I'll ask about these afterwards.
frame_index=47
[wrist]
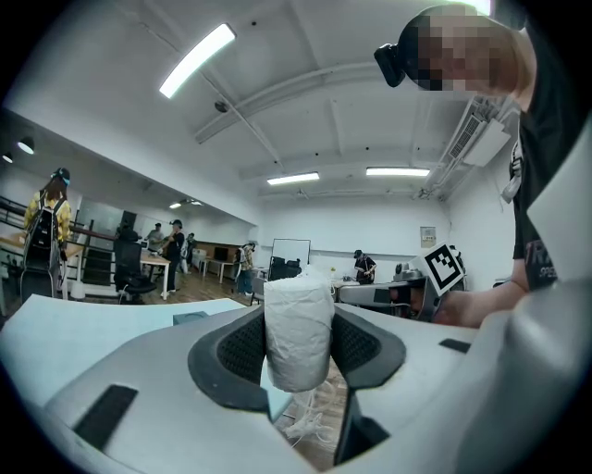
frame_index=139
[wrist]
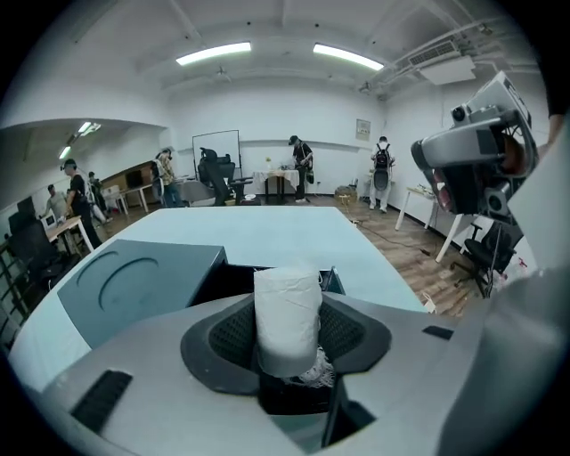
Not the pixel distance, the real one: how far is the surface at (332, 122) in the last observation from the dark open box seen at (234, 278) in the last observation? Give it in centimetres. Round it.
Around 397cm, point to point.
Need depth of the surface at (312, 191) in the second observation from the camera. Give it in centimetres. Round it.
The depth is 359cm.
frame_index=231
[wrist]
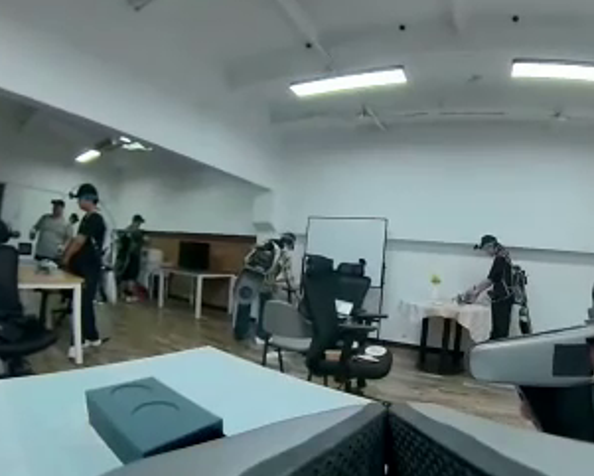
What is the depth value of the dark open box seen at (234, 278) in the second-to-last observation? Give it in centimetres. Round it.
15cm from the camera.
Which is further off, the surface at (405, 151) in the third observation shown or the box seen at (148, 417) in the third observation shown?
Probably the surface at (405, 151) in the third observation shown.
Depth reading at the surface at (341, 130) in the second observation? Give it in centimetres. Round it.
Depth: 287cm.
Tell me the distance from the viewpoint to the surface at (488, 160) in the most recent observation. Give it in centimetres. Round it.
About 315cm.
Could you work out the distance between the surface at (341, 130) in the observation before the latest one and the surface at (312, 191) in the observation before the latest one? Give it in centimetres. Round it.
approx 180cm
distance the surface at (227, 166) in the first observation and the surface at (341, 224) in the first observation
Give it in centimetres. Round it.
Estimated: 354cm.
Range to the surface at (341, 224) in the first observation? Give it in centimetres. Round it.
It's 377cm away.
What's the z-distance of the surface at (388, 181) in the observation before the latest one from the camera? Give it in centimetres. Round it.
Approximately 237cm.
